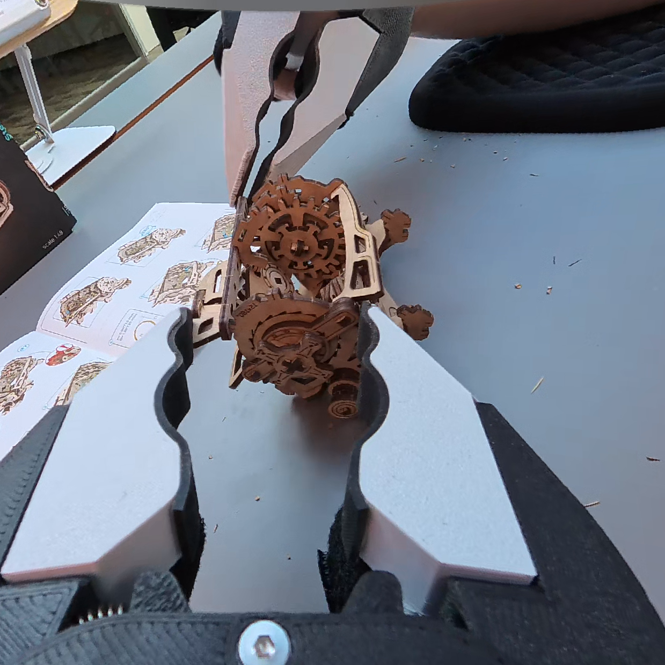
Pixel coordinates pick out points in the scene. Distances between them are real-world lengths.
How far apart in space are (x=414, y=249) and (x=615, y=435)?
131 millimetres

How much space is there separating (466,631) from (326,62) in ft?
0.72

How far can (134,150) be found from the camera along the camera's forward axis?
468 millimetres

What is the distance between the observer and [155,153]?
44.5cm

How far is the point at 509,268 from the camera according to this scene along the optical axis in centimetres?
22.5

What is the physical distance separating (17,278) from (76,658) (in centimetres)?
39.8

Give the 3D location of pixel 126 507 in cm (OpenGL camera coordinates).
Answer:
(-3.4, -2.9, -6.6)

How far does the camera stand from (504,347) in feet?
0.65

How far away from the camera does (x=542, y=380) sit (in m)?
0.18

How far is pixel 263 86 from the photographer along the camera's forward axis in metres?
0.19

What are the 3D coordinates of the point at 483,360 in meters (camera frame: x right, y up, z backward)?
(0.063, -0.012, -0.195)

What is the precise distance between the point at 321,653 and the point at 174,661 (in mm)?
17

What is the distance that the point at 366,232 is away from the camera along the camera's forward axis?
0.507 feet

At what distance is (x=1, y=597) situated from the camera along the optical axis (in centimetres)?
5.2

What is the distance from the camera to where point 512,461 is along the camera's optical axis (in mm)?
83

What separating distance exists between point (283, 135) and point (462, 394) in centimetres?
16.2

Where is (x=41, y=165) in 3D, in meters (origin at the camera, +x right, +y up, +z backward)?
(-0.365, 0.211, -0.506)
